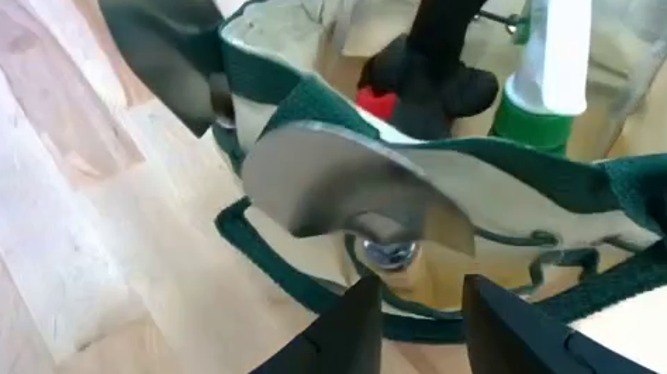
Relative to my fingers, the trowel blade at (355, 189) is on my left.
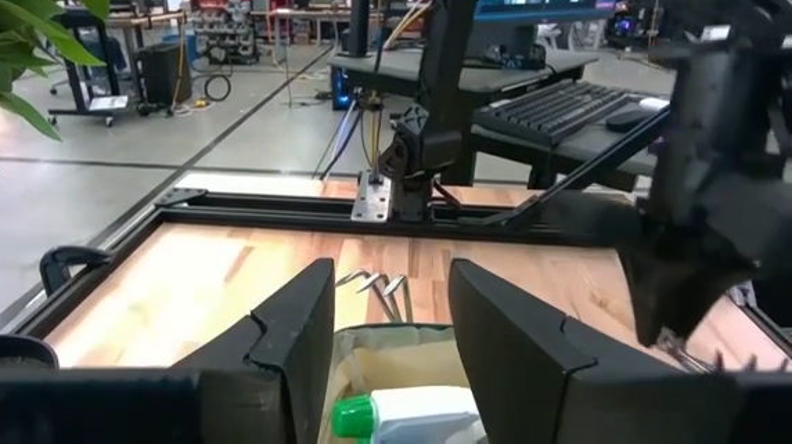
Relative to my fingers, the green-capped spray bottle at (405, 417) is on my right.
